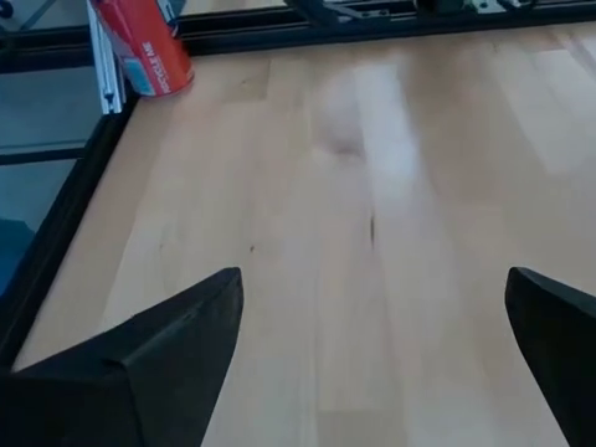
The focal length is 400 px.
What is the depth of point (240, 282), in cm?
10.2
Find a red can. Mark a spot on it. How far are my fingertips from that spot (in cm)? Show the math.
Where the fingertips would meet: pixel (379, 293), depth ≈ 10.9 cm
Red can: pixel (148, 47), depth ≈ 37.8 cm
Forward = object depth - fingertip depth = 37.8 - 10.9 = 26.9 cm
Right of the fingertips ≈ -19.2 cm
Down from the fingertips ≈ -18.6 cm
Total distance = √(forward² + right² + down²) = √(26.9² + (-19.2)² + (-18.6)²) = 37.9 cm
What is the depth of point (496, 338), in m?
0.238
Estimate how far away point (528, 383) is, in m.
0.221
